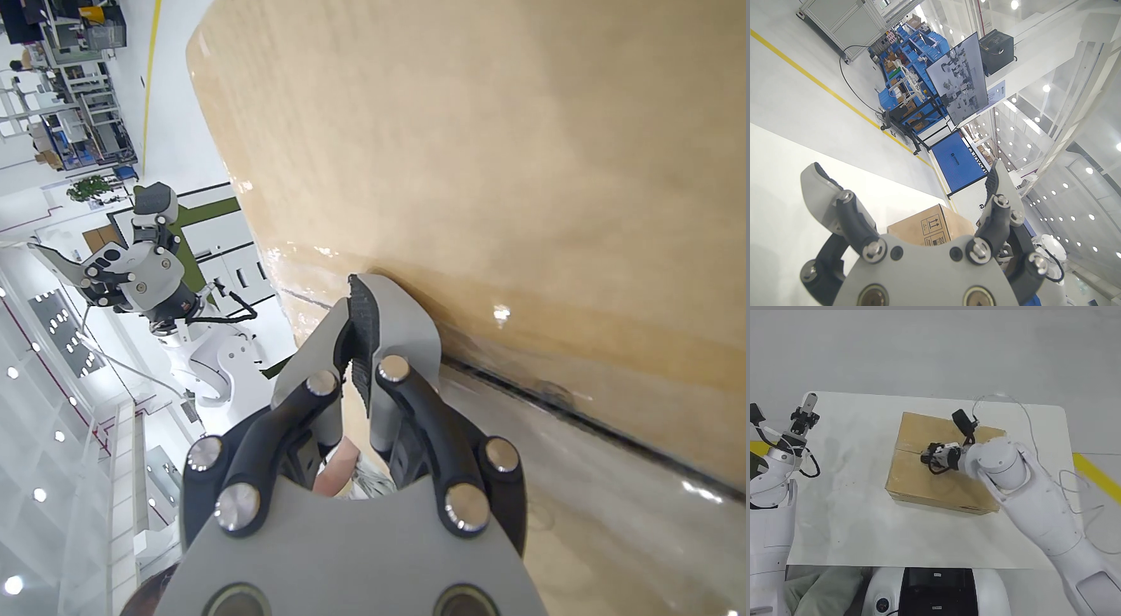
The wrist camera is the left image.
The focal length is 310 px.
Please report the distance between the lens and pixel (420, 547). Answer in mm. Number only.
53

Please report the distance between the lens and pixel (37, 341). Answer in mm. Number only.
4664

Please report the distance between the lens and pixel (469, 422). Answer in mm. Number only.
79

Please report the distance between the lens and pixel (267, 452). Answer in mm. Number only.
68

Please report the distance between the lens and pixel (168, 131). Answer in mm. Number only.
2958

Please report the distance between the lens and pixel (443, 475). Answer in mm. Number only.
64

